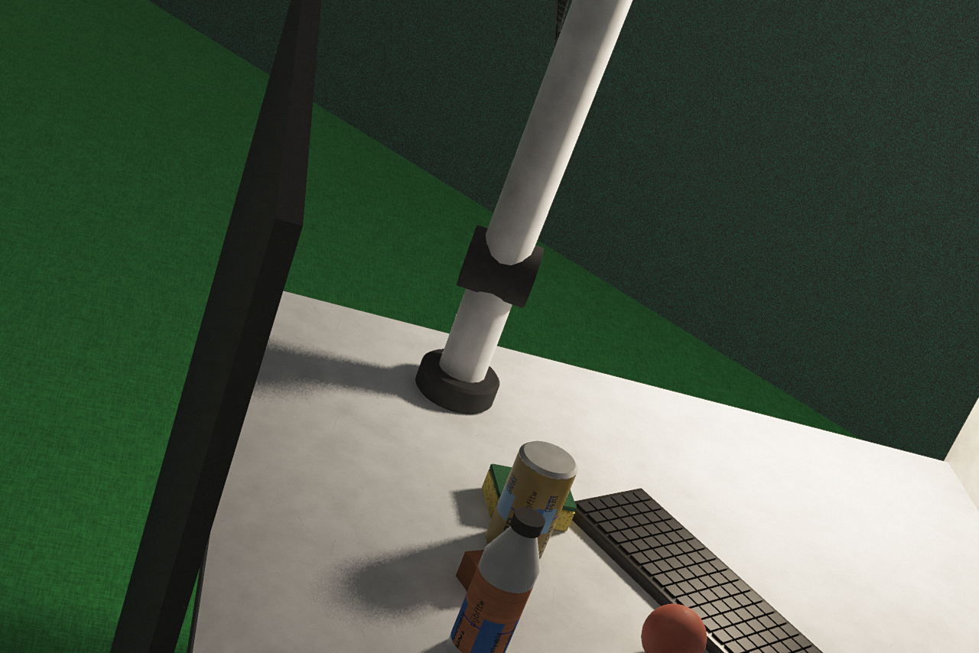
Along the viewing direction, how far away is the bottle at <499, 588>? Round it. -> Somewhere near 1.4 metres.
Distance from the can at <535, 488> to the bottle at <499, 588>? Round it. -> It's about 0.2 metres.
Relative to the camera, is the spot at pixel <447, 52> nearer than the spot at pixel <502, 506>? -> no
Range to the can at <535, 488>? Round it. -> Looks like 1.6 metres.
